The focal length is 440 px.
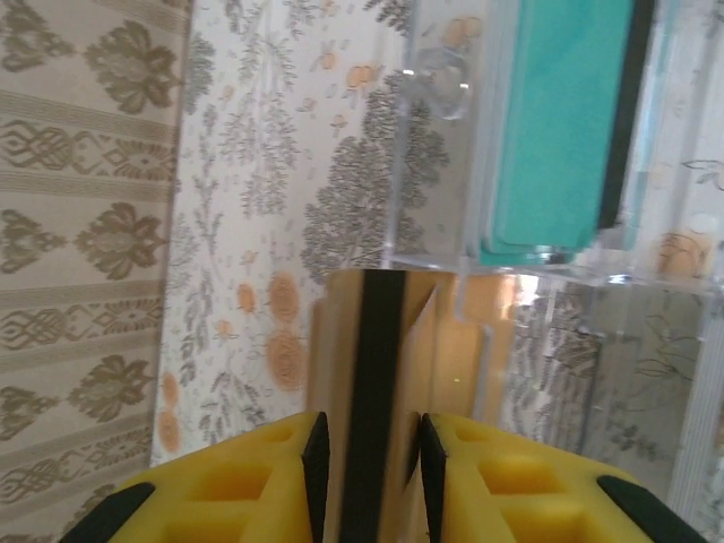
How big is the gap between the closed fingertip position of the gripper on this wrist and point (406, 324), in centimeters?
2.4

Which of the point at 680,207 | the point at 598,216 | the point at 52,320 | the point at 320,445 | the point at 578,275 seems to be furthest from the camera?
the point at 52,320

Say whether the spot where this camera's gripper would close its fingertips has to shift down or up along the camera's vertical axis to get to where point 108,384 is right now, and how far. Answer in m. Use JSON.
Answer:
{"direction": "down", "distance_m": 0.070}

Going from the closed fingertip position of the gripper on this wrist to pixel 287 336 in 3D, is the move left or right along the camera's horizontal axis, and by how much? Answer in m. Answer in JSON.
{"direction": "left", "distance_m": 0.053}

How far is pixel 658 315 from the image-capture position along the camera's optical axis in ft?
0.532

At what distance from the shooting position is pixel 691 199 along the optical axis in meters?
0.154

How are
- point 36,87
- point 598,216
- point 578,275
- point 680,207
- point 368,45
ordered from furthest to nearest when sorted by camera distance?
point 36,87
point 368,45
point 578,275
point 680,207
point 598,216

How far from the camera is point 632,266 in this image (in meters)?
0.166

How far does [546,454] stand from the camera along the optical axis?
0.070m

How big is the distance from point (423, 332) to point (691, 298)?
0.387ft

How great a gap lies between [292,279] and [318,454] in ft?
0.680

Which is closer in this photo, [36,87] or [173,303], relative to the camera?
[36,87]

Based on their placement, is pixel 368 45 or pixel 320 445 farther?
pixel 368 45

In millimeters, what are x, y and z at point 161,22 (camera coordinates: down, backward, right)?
(-202, -352, -165)

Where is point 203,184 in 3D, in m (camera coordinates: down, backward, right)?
(-0.067, -0.338, -0.125)

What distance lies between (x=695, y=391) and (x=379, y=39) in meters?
0.214

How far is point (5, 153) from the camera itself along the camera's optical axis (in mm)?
301

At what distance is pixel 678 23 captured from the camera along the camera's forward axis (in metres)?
0.154

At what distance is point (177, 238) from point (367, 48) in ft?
0.734

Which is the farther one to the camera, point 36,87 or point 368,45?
point 36,87

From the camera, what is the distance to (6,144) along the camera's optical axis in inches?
11.83

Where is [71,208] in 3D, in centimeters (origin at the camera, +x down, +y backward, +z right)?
(-5.0, -34.2, -23.0)

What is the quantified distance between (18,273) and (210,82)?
0.667 ft

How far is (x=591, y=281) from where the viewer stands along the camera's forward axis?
0.175m

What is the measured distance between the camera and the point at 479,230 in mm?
104

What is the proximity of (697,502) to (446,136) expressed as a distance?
0.178 meters

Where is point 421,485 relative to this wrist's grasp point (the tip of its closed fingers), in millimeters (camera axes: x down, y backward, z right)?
(15, -8, 11)
